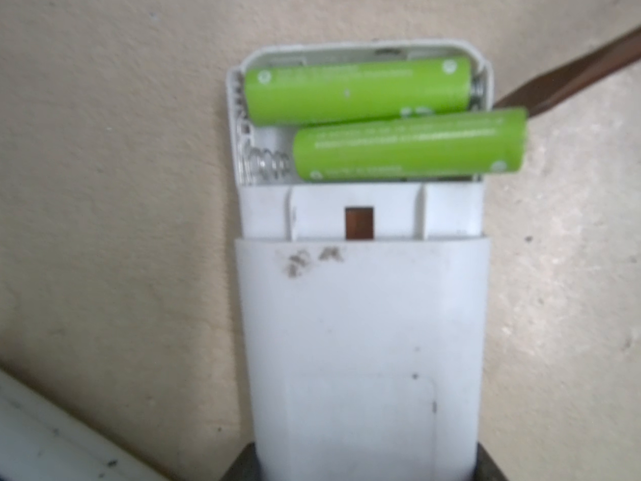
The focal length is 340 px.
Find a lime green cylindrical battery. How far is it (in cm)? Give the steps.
Position in the image: (355, 91)
Edges: (245, 98), (471, 86)
Span in the image = sqrt((471 - 245)^2 + (98 - 86)^2) = 226 px
Real span ≈ 4.1 cm
Depth = focal length * real span / span in the image = 340 * 4.1 / 226 = 6.2 cm
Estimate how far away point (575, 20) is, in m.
0.070
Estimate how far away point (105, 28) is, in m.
0.071
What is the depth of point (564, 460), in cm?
9.4
